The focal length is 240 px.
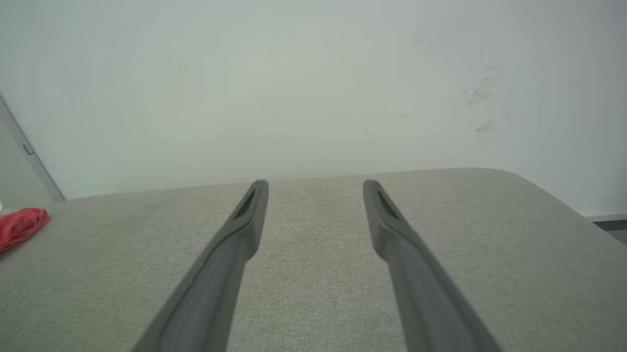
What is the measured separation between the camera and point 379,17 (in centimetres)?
52.3

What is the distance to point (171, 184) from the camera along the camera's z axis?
2.527 ft

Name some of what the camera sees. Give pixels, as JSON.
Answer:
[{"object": "garment", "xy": [22, 225]}]

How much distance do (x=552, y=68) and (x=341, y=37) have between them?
1.650ft

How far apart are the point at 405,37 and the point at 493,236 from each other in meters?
0.461

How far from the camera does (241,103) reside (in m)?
0.636

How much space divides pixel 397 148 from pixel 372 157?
7.2 centimetres

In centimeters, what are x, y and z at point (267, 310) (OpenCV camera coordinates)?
(-4.4, 13.6, 23.3)

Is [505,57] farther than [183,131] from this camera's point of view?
No

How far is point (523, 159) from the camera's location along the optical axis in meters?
0.628

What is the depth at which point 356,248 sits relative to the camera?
0.292m

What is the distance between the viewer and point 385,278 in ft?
0.824

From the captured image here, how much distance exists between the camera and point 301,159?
0.689 m

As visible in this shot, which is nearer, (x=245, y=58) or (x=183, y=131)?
(x=245, y=58)

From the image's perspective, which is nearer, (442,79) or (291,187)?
(291,187)

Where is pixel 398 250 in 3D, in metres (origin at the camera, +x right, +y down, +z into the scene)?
(0.027, 0.024, 0.074)

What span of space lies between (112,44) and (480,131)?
994 millimetres

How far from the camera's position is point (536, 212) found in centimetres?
32.4
